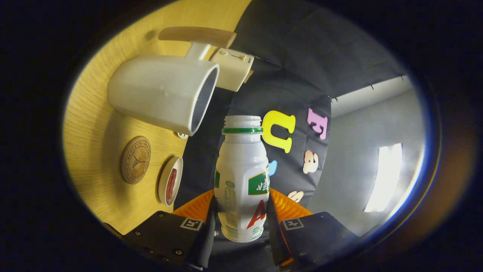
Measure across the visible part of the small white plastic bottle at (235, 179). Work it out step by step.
Physical span ≈ 5.0 cm
Edges: (214, 179), (269, 179)
Apparent span = 269 − 214 = 55 px
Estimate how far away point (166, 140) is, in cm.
32.6
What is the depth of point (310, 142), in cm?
117.3
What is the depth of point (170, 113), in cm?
8.4
